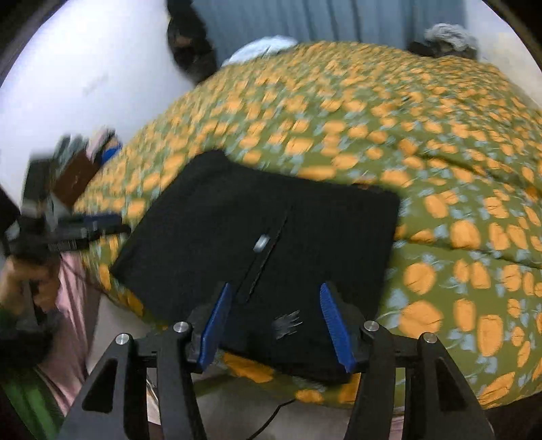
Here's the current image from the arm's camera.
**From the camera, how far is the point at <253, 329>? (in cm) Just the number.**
15.0

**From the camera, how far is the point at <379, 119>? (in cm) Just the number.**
32.3

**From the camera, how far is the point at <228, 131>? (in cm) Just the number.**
42.0

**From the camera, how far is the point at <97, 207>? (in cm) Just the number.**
39.7

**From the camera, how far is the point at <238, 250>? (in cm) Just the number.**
20.2

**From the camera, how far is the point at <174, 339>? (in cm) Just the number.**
6.7

